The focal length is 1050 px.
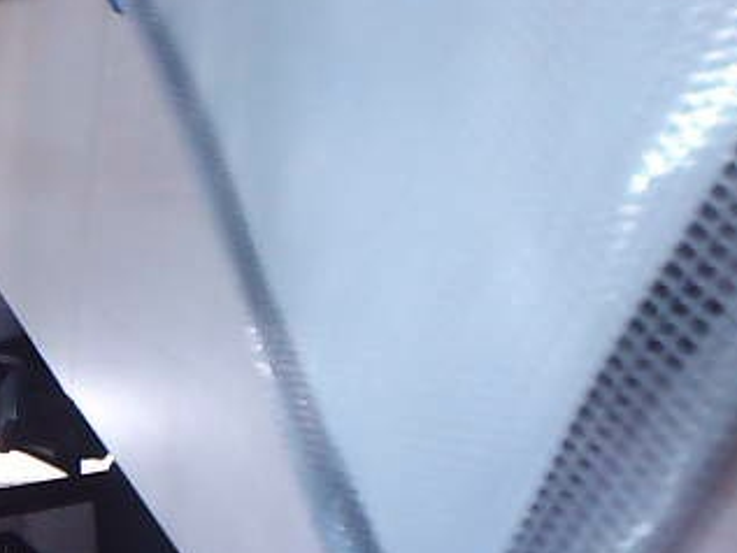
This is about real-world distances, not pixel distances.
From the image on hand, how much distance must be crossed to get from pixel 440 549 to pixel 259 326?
9.5cm

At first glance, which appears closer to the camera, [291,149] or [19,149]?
[291,149]

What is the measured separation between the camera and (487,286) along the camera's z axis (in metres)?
0.171

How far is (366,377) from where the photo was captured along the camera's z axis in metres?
0.206

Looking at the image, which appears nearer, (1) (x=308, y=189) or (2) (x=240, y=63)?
(1) (x=308, y=189)

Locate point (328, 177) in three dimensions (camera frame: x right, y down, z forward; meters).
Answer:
(-0.008, -0.021, 0.231)

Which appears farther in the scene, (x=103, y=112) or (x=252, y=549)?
(x=103, y=112)

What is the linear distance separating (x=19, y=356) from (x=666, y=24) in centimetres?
209.0

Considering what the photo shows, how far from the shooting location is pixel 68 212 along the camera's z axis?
1.727 feet

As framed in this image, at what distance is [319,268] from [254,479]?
7.2 centimetres

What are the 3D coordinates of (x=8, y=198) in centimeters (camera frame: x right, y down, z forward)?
(-23.1, -5.0, 71.8)

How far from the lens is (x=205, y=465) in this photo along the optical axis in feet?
1.022

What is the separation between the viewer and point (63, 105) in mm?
548

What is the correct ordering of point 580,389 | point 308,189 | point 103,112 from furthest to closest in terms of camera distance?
point 103,112 → point 308,189 → point 580,389

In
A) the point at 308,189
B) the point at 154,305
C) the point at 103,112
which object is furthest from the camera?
the point at 103,112

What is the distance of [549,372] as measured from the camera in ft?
0.503

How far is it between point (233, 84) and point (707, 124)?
0.623 ft

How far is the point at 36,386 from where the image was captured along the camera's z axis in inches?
70.48

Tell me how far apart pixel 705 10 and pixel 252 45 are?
0.175 metres

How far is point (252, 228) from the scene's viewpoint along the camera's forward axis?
27.1cm

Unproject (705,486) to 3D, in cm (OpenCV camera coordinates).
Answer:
(4.2, 2.6, 12.7)

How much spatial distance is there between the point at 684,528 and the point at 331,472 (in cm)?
9.6

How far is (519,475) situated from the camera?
15.9cm
